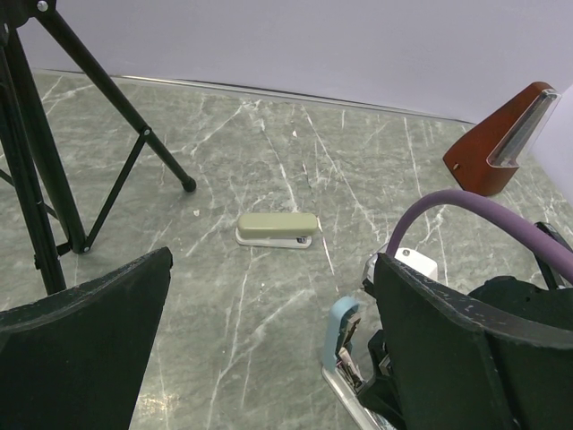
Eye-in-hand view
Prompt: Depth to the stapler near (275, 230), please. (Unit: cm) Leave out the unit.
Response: 44.9

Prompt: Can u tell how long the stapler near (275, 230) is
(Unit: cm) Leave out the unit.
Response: 10.4

